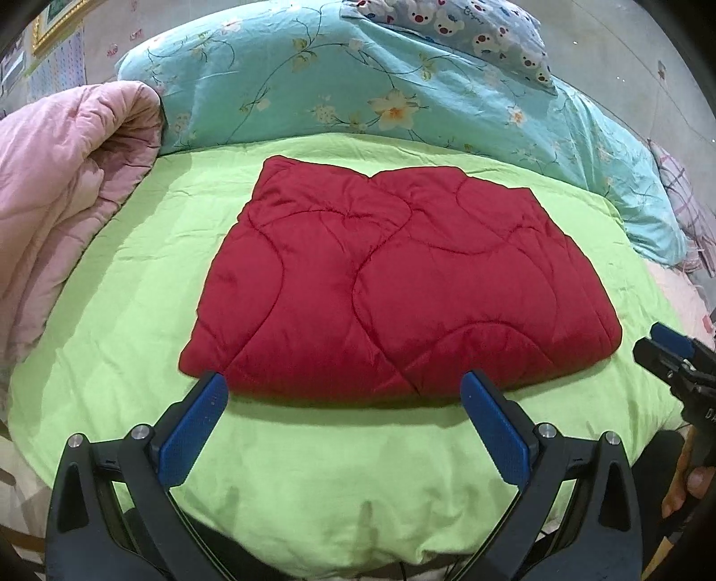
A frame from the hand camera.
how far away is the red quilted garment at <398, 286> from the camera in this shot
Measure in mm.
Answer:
I'd estimate 207 mm.
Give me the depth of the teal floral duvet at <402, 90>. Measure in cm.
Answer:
44.3 cm or so.
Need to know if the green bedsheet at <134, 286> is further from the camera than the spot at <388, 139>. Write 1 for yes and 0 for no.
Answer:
0
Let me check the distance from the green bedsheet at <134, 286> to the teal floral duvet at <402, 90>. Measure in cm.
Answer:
Around 59.5 cm, point to point.
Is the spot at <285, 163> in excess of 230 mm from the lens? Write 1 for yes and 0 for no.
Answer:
1
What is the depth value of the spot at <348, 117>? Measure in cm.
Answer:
Looks like 49.9 cm.
